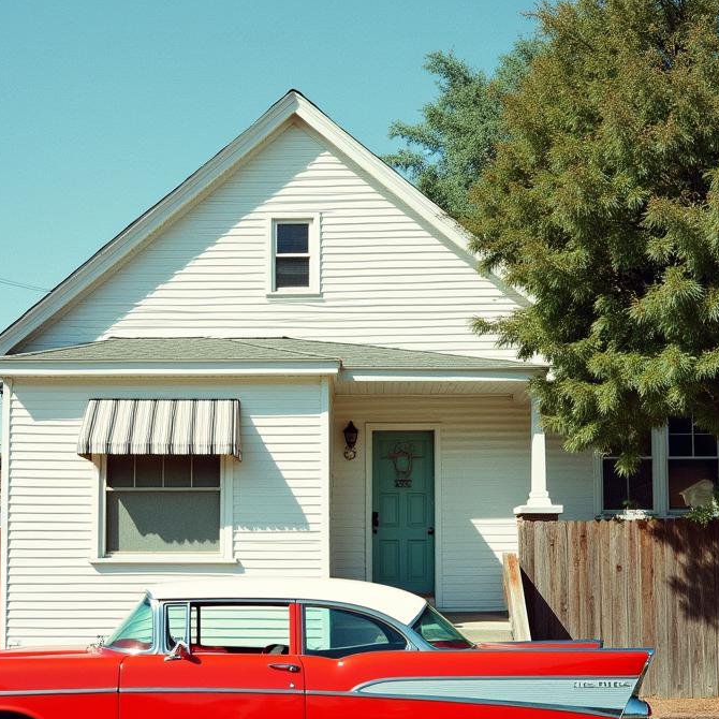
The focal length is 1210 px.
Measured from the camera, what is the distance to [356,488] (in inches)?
641

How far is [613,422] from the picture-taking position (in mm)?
12083

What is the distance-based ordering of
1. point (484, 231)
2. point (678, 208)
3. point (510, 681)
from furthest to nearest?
point (484, 231), point (678, 208), point (510, 681)

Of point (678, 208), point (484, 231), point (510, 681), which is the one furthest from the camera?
point (484, 231)

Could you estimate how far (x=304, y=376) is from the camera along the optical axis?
1402 centimetres

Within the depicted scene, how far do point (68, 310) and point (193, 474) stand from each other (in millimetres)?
3272

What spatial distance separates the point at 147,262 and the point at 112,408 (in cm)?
293

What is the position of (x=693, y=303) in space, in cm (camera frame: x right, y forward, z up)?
(294, 1080, 49)

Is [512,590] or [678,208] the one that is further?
[512,590]

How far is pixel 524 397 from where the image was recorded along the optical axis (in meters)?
15.8

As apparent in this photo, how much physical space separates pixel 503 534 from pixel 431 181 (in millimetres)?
22501

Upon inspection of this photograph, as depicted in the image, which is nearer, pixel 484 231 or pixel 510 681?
pixel 510 681

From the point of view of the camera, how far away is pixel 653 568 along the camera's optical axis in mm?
13299

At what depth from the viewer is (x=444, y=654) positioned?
844 cm

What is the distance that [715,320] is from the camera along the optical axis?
35.3ft

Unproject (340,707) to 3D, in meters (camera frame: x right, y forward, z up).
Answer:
(-0.13, 8.19, -2.38)

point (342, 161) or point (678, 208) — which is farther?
point (342, 161)

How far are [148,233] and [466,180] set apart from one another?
20896 millimetres

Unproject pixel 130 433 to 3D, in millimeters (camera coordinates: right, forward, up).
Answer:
(-2609, 13646, -836)

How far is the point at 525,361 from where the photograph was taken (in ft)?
47.0

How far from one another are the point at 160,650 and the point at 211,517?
585 centimetres

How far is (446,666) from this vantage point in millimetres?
8382

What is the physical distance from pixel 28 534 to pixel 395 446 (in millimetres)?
5109
